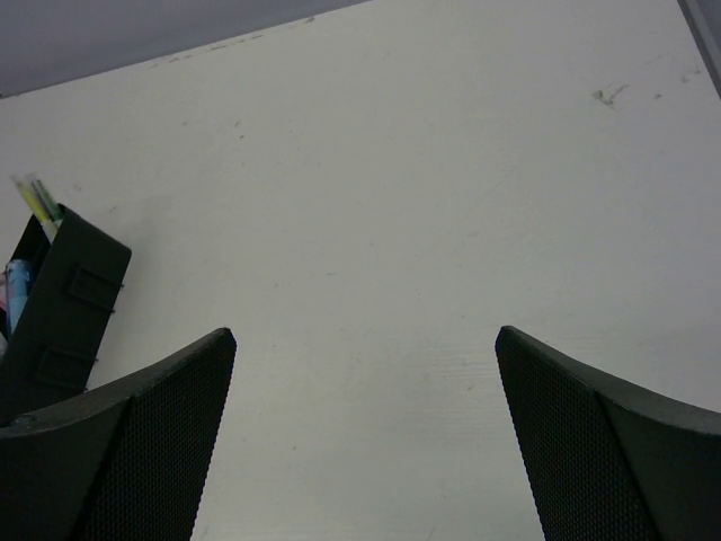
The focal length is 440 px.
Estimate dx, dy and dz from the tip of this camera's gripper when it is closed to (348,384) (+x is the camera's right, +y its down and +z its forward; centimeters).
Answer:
(-1.8, 8.2, 26.4)

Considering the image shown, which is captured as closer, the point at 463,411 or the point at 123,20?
the point at 463,411

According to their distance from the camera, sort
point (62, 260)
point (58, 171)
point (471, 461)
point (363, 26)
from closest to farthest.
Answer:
point (471, 461) → point (62, 260) → point (363, 26) → point (58, 171)

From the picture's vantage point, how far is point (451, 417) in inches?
14.89

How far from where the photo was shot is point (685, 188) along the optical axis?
403 millimetres

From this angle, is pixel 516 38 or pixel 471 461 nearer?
pixel 471 461

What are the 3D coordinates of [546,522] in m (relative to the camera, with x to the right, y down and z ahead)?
(0.045, 0.062, 0.112)

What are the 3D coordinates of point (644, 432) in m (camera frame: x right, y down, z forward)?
(0.045, 0.025, 0.072)

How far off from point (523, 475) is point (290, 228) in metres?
0.338

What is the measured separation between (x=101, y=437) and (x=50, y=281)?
1.493ft

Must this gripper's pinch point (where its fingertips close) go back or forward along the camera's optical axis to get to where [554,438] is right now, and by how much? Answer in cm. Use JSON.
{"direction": "back", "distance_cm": 4.3}

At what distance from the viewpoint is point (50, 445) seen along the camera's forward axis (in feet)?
0.212

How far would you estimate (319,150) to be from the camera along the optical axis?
1.774 feet

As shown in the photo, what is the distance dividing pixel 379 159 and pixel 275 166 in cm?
13.4

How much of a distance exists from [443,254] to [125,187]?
1.494 ft

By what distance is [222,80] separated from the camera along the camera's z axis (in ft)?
2.119

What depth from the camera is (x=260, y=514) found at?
388mm

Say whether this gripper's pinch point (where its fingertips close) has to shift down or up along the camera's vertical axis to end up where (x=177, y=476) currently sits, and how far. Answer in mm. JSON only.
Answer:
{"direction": "down", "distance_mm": 30}

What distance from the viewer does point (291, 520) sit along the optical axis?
1.244 ft

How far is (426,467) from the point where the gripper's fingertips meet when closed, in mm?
264

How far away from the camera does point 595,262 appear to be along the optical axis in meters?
0.398

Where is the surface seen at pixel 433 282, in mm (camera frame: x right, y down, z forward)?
(62, 5, 432)

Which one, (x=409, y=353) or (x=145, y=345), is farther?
(x=145, y=345)

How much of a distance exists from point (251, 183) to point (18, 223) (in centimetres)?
38.0

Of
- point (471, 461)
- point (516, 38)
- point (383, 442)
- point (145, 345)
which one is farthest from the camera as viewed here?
point (516, 38)

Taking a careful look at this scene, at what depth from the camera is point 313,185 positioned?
0.520m

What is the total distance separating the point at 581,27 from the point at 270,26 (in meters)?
0.447
